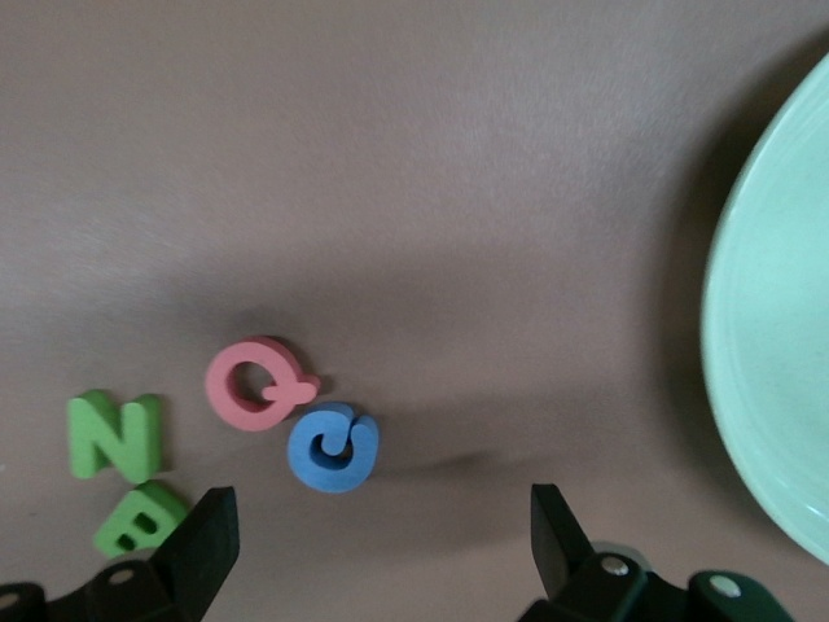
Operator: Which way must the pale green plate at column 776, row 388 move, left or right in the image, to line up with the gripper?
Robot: Left.
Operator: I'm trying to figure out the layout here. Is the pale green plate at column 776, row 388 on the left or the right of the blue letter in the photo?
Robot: Right.
